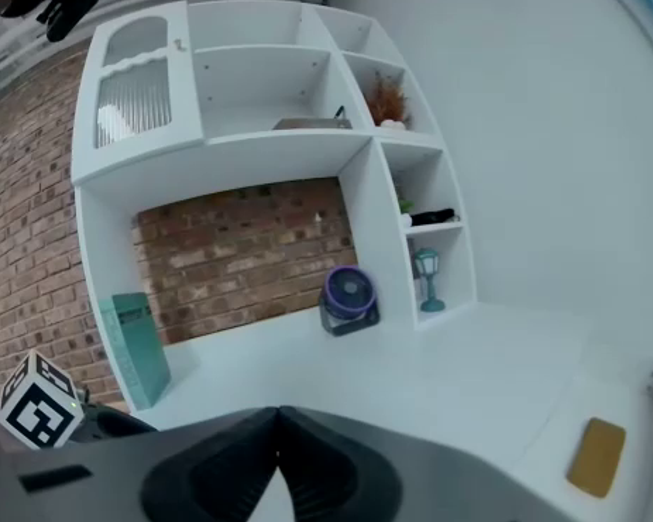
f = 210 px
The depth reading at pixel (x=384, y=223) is 58.0 cm.
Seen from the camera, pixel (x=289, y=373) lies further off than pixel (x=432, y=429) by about 20.5 cm.
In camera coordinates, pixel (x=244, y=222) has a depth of 68.2 cm.
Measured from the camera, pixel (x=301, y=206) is 77.1 cm away.
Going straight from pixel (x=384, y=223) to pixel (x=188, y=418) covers 62.7 cm.
